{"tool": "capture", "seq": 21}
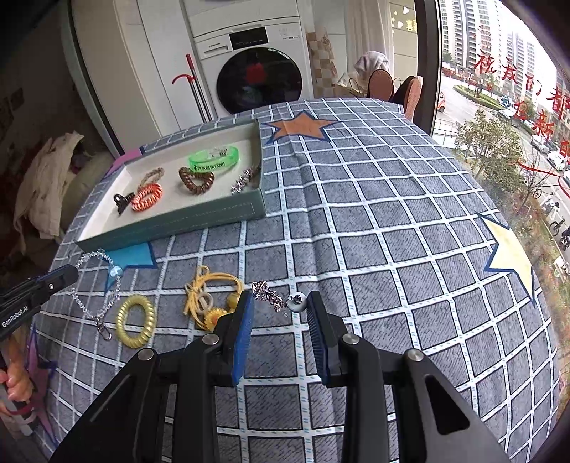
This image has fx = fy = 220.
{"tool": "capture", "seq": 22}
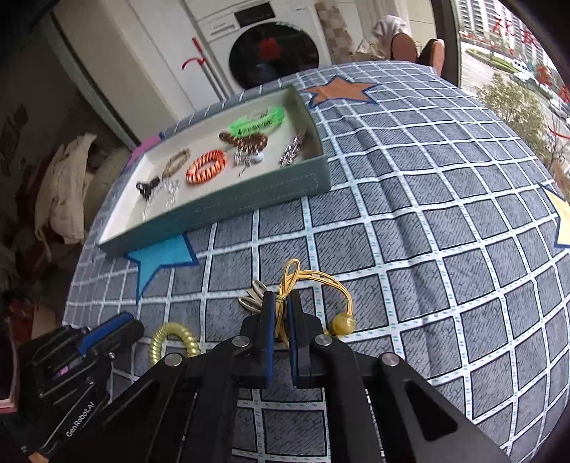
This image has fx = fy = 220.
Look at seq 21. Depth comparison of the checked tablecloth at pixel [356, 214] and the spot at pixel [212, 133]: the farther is the spot at pixel [212, 133].
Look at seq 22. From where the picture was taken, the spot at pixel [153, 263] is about 20 cm away.
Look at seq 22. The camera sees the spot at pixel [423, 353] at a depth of 9 cm.
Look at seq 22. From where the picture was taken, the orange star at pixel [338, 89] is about 29 cm away.
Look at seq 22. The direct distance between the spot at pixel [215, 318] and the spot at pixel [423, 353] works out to 14 cm.
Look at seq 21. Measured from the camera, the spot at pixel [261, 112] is 44 cm away.
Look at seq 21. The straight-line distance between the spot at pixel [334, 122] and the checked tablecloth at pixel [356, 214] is 24 cm.
